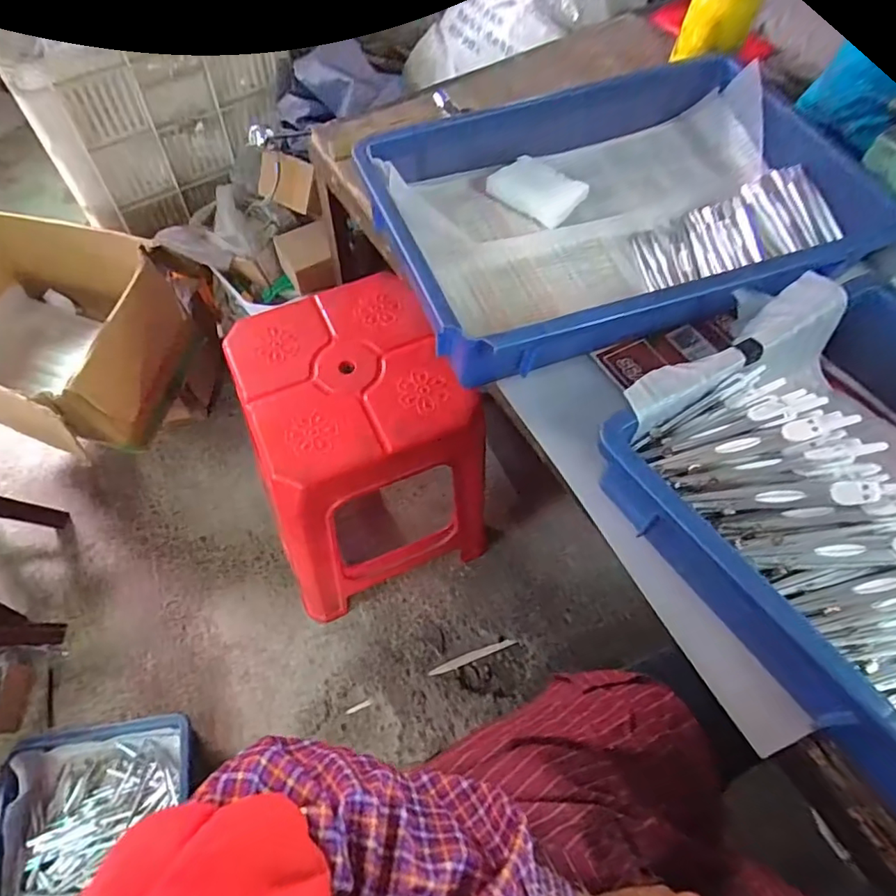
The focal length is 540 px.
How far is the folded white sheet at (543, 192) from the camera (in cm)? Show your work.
Edge pixels: (495, 171), (574, 210)
Actual span ≈ 9.2 cm
Span in the image = √((574 - 495)² + (210 - 171)²) = 88 px
Depth = focal length · actual span / span in the image = 540 · 9.2 / 88 = 56.5 cm
